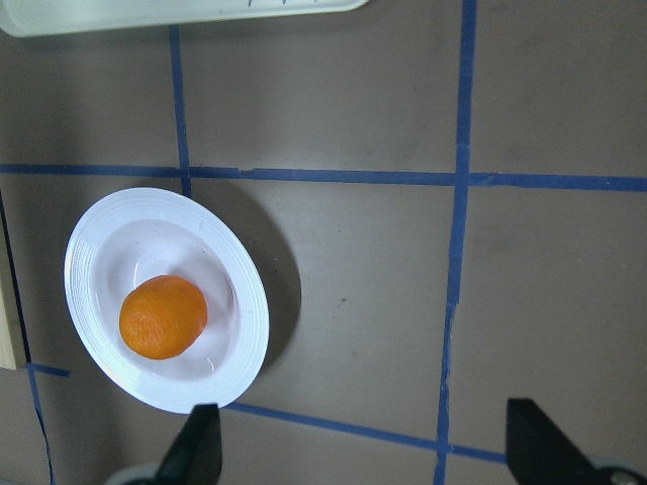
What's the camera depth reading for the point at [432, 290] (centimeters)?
39.2 cm
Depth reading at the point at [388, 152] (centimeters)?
37.4 cm
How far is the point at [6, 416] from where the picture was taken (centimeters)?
60.3 cm
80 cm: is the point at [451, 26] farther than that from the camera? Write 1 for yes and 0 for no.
0
